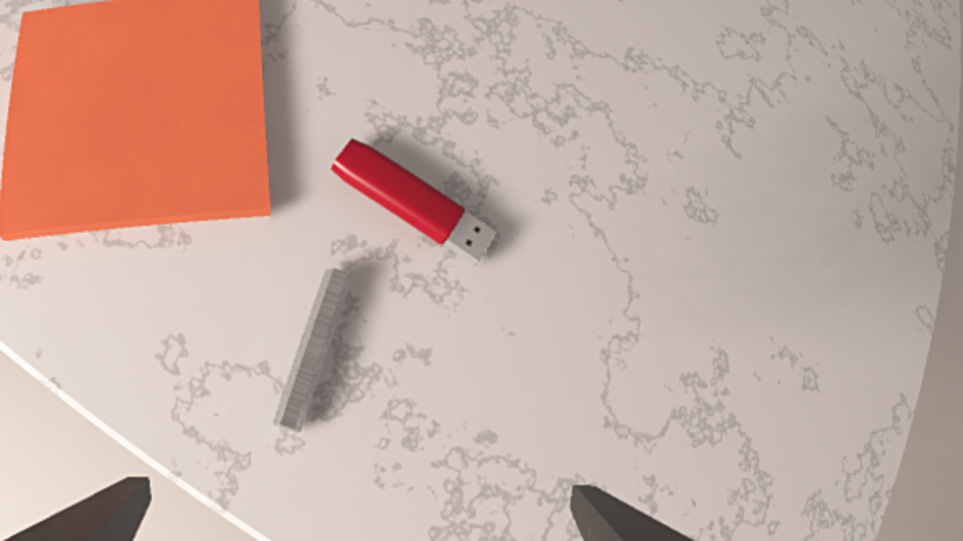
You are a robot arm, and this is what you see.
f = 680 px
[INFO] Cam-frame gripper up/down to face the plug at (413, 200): Up
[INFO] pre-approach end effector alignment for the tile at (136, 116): 71 millimeters to the left, 69 millimeters up
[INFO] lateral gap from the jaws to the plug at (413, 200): 15 millimeters to the right
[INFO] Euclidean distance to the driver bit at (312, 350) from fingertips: 88 millimeters
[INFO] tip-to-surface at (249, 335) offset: 33 millimeters to the left, 3 millimeters up, 93 millimeters forward
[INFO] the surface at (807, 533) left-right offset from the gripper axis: 165 millimeters to the right
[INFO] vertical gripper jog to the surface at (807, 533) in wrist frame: 75 millimeters down
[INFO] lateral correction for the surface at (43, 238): Left
